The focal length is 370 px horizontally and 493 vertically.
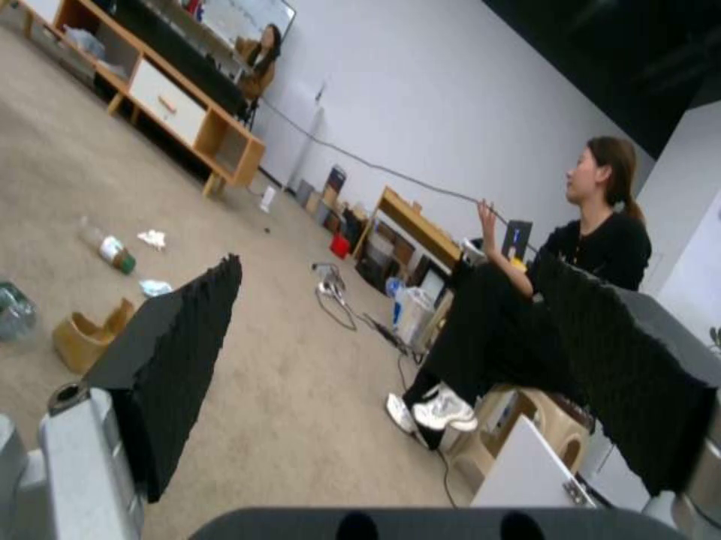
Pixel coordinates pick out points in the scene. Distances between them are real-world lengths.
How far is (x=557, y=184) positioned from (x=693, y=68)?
1702 mm

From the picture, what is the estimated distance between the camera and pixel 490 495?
72.4 centimetres

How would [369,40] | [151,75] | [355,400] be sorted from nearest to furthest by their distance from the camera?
[355,400]
[151,75]
[369,40]

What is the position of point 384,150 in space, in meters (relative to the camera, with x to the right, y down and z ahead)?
(0.304, -1.265, 5.097)

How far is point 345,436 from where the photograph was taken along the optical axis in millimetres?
1162

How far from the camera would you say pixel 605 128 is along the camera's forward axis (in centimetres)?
506.1

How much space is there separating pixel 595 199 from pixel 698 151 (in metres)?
3.526

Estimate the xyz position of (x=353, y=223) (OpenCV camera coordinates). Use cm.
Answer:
(-10.1, -40.9, 414.3)

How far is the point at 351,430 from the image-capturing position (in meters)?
1.222

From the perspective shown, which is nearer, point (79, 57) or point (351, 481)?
point (351, 481)

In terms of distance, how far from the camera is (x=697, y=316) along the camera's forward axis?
3.337 meters

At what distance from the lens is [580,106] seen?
5072 millimetres

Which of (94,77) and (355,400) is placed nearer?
(355,400)

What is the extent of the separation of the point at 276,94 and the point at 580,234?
171.37 inches

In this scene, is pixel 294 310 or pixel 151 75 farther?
pixel 151 75

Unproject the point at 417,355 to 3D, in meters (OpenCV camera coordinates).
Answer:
(0.407, 0.461, 2.680)

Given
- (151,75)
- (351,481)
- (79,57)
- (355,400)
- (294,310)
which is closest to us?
(351,481)

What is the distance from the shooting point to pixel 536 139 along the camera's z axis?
200.96 inches

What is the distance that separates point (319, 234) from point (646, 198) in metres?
3.695

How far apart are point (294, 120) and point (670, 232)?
4375 mm

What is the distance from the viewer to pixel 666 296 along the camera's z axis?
3.317m

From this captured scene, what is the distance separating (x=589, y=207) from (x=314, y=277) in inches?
62.86

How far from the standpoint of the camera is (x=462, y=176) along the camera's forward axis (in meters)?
5.140
